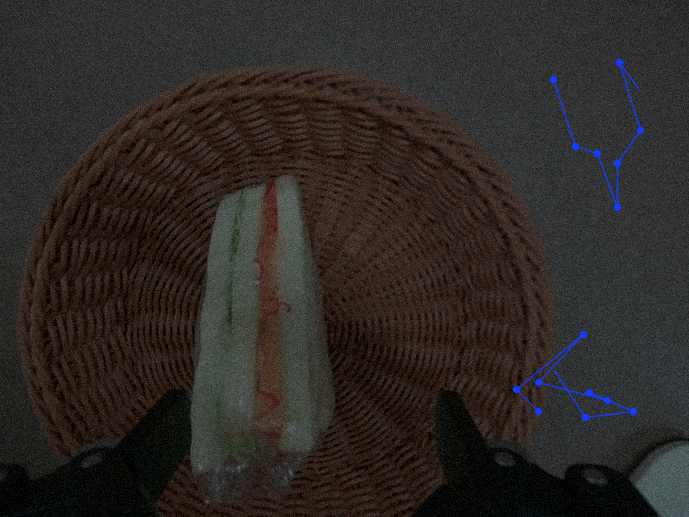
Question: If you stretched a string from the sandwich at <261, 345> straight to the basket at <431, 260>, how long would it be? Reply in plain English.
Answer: The estimated distance from the basket at <431, 260> to the sandwich at <261, 345> is 13.3 centimetres.

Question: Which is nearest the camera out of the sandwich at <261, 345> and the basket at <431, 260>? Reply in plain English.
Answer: Between the basket at <431, 260> and the sandwich at <261, 345>, the nearer to the camera turns out to be the sandwich.

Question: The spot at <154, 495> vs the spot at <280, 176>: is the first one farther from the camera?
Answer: No

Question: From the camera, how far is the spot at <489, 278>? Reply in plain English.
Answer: The distance between the lens and the spot at <489, 278> is 24.7 centimetres.

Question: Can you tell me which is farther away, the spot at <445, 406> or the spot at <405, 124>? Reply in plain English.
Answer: Between the spot at <445, 406> and the spot at <405, 124>, the one lying at greater depth is the spot at <405, 124>.

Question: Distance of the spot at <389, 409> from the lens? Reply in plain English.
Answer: The spot at <389, 409> appears at a camera distance of 28.0 centimetres.

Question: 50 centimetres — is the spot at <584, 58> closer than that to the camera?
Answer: Yes

